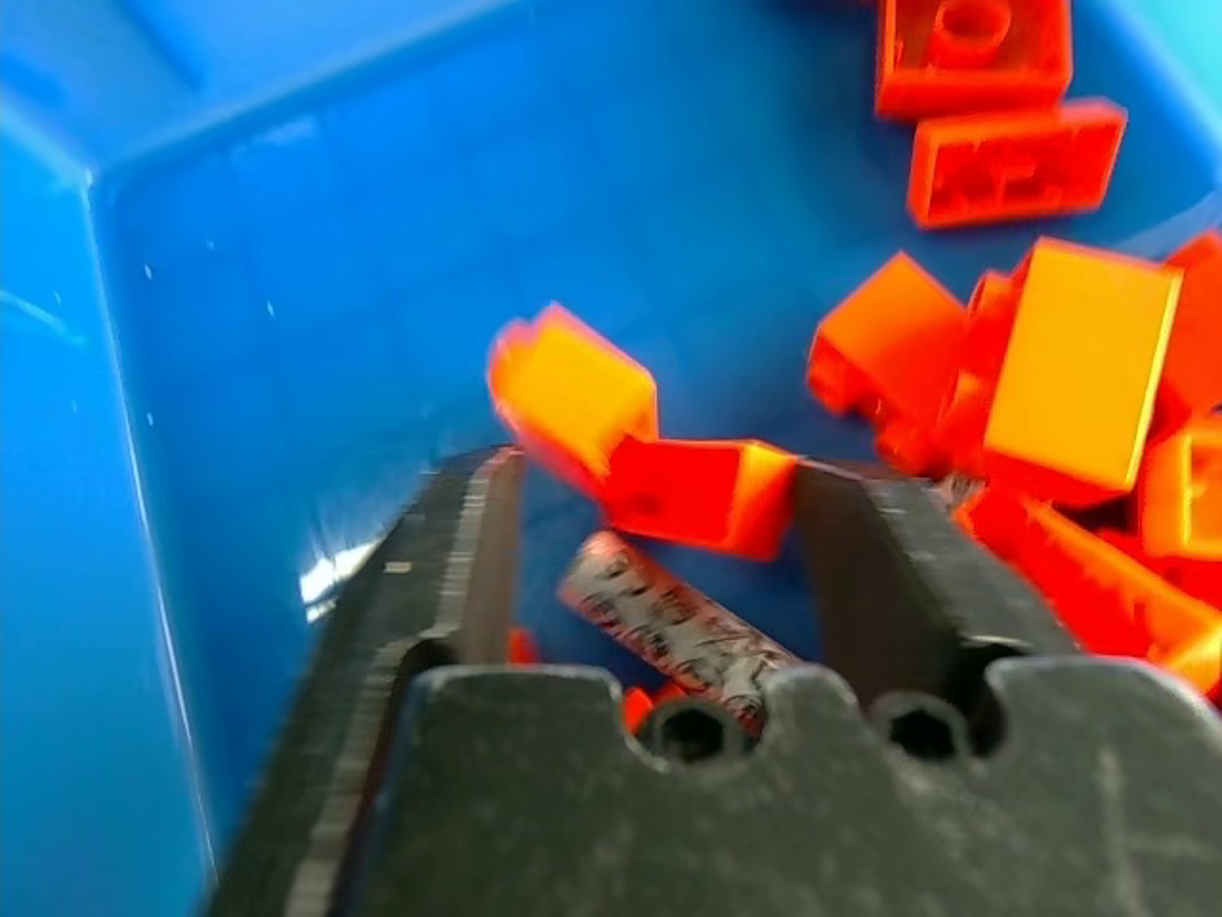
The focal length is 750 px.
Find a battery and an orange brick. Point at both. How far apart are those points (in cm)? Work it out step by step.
Battery: at (667, 619), depth ≈ 11.2 cm
Orange brick: at (695, 493), depth ≈ 10.5 cm
Gap in the image plane ≈ 2.0 cm
Depth gap = 11.2 - 10.5 = 0.7 cm
Straight-line distance = √(gap in the image plane² + depth gap²) = √(2.0² + 0.7²) = 2.1 cm
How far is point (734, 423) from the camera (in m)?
0.13
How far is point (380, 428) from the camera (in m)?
0.14
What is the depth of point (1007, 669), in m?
0.06
